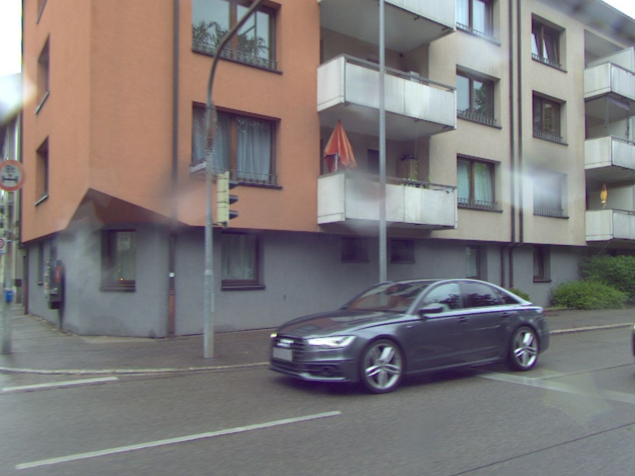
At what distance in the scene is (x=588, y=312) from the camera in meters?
16.8

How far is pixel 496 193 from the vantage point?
18.1 meters

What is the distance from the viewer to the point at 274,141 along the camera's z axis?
41.3 feet

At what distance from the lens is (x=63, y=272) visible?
489 inches

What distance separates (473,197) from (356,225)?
5.74 m

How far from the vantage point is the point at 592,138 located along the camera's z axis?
21217 mm

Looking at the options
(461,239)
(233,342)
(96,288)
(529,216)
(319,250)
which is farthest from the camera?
(529,216)

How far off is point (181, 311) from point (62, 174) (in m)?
4.12

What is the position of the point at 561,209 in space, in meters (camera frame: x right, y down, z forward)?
(9.46, -1.06, 20.75)

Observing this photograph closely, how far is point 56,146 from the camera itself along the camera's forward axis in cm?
1217

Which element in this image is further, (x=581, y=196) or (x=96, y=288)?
(x=581, y=196)

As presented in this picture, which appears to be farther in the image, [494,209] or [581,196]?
[581,196]

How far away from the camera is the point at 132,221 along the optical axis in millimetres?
11108

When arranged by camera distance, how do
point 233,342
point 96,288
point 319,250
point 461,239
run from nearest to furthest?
point 233,342 → point 96,288 → point 319,250 → point 461,239

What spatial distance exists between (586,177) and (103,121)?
70.4 feet

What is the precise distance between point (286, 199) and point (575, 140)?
1441cm

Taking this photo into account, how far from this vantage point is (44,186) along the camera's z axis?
14.5 metres

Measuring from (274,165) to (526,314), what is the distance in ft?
22.2

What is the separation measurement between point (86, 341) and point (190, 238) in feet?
10.1

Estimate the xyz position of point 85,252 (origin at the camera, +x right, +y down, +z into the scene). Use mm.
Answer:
(-5272, 304, 11277)

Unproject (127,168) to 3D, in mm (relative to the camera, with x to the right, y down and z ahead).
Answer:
(-3888, -1357, 10212)

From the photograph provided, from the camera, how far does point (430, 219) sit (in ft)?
47.4

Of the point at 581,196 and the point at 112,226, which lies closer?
the point at 112,226
